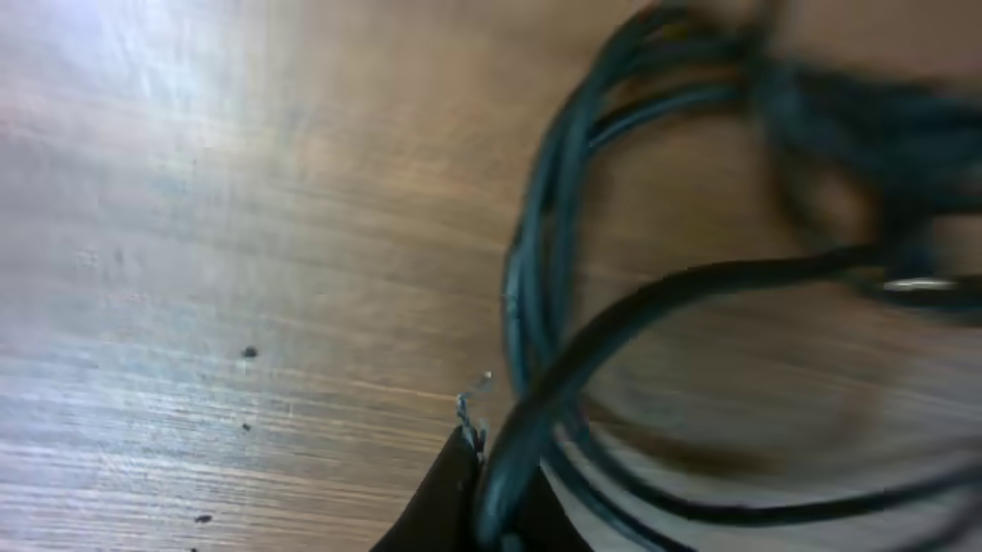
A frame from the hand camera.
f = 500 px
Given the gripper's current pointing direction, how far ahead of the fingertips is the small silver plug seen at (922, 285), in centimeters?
6 centimeters
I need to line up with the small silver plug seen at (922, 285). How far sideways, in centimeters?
right: 13 centimeters
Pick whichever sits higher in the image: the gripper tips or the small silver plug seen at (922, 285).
the small silver plug seen at (922, 285)
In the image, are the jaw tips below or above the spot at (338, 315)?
below
